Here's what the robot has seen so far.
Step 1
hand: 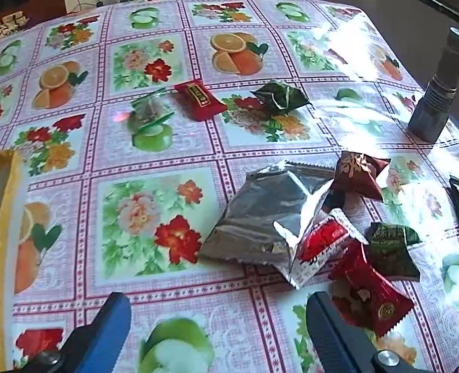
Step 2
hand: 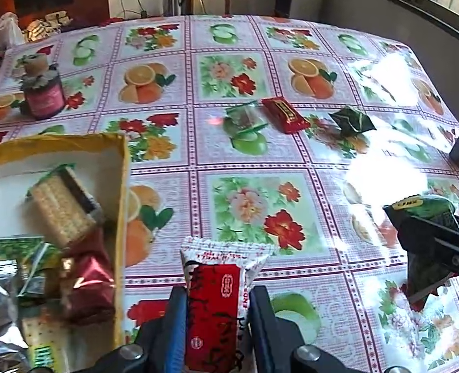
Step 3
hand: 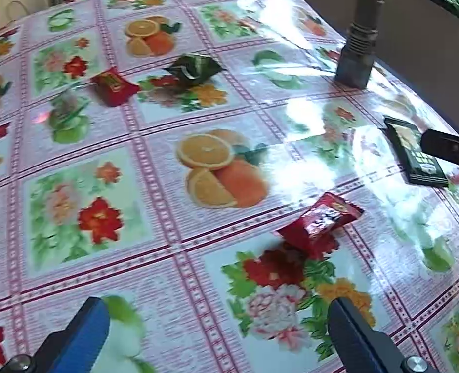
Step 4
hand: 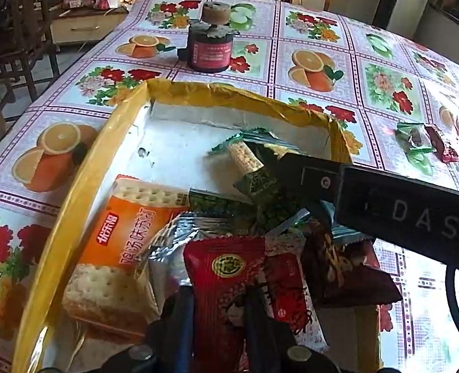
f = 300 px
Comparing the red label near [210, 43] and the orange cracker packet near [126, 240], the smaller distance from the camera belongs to the orange cracker packet.
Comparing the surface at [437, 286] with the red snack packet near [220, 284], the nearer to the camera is the red snack packet near [220, 284].
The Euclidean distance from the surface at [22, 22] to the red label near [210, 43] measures 1253 mm.
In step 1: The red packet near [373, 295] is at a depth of 181 mm.
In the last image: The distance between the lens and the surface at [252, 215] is 194 mm.
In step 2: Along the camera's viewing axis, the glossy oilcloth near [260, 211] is 270 mm out.
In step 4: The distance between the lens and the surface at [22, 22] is 992 mm.
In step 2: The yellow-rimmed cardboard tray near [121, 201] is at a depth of 215 mm.
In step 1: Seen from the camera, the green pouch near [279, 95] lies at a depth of 308 mm.
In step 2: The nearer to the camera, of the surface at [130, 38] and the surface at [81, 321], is the surface at [81, 321].
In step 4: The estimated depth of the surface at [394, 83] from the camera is 397 mm.
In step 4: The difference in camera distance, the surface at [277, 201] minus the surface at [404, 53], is -265 mm.
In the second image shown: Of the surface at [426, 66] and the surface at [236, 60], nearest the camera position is the surface at [236, 60].
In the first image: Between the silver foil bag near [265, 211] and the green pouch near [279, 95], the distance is 155 mm.
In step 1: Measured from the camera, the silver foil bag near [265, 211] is 206 mm away.
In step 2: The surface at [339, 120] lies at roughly 365 mm from the camera.
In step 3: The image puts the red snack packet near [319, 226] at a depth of 195 mm.
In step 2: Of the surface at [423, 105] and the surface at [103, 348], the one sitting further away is the surface at [423, 105].
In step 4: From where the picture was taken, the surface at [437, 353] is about 165 mm away.
